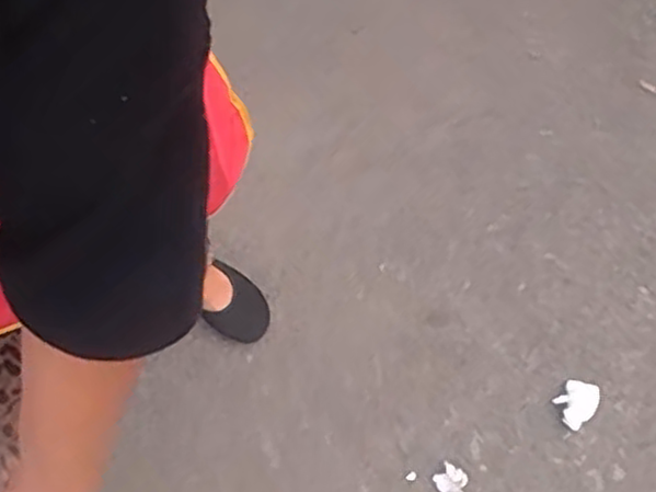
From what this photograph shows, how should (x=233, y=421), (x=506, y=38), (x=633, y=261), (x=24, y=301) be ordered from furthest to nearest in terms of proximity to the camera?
(x=506, y=38) > (x=633, y=261) > (x=233, y=421) > (x=24, y=301)

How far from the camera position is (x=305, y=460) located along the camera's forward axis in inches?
47.16

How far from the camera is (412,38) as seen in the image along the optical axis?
1.482m

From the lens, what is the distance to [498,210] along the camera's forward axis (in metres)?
1.366

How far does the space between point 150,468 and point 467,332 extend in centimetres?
54.3

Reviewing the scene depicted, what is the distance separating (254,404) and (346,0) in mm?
777

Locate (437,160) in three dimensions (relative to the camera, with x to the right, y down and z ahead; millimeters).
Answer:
(196, -153, 1395)

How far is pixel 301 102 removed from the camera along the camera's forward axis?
1379mm

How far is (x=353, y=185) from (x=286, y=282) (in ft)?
0.696

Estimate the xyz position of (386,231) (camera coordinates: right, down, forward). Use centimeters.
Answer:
(9.9, -2.4, 132.6)

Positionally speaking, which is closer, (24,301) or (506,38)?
(24,301)

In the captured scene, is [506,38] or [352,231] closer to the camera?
[352,231]

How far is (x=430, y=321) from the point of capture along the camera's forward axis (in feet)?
4.181

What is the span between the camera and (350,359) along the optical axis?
1.251 metres

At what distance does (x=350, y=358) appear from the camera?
1.251 metres

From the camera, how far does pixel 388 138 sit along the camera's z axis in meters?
1.396

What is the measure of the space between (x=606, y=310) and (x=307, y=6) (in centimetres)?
76.2

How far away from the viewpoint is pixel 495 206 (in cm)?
136.8

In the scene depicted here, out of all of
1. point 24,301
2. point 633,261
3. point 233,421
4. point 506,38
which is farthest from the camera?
point 506,38

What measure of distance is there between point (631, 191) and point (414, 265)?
1.384 ft

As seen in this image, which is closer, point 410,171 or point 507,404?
point 507,404

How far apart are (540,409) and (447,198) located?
0.385 m

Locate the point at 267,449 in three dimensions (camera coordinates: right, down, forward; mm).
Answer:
(-93, 314, 1200)
